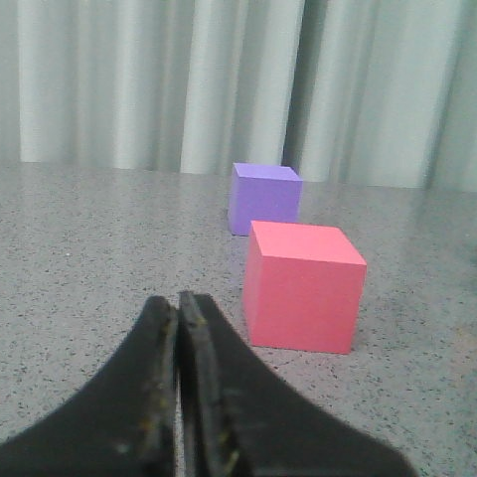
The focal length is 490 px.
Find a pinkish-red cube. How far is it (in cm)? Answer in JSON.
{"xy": [305, 275], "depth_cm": 28.1}
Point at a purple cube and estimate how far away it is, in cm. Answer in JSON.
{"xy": [265, 191], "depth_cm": 46.5}
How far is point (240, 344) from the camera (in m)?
0.093
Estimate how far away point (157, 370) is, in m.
0.082
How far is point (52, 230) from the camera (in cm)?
45.6
